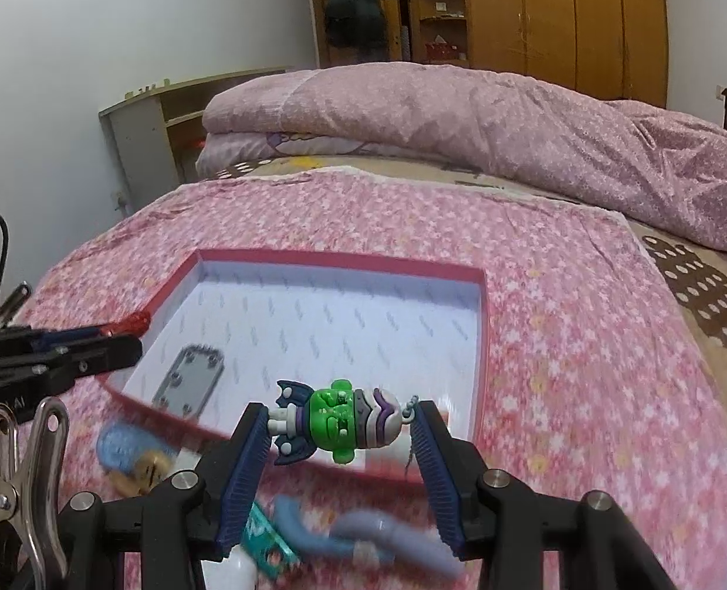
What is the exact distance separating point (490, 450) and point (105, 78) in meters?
1.901

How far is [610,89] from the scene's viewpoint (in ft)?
6.332

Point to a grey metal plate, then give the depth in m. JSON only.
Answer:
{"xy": [190, 379], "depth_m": 0.254}

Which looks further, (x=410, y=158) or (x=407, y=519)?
(x=410, y=158)

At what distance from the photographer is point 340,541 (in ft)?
0.525

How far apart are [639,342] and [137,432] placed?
0.425m

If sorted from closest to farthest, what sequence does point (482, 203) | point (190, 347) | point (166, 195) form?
point (190, 347)
point (482, 203)
point (166, 195)

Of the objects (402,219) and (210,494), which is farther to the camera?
(402,219)

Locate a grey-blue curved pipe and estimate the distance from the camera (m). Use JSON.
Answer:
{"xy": [384, 534], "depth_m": 0.156}

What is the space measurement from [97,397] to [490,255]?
412mm

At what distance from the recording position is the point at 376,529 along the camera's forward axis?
15.8cm

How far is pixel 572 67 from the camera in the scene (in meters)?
1.966

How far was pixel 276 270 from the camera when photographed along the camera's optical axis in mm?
335

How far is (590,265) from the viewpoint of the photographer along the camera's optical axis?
0.366 metres

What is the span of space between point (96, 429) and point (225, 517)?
0.870 feet

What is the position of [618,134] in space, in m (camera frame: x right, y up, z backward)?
(0.495, 0.317, -0.517)

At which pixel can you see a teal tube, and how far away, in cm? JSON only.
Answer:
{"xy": [270, 543], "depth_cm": 16.6}

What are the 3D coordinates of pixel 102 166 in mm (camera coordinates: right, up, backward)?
(-1178, 618, -1259)

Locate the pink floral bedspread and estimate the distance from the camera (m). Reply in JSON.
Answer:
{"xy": [578, 335], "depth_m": 0.247}

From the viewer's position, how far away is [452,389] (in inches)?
9.40

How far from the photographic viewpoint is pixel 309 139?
78.4 cm
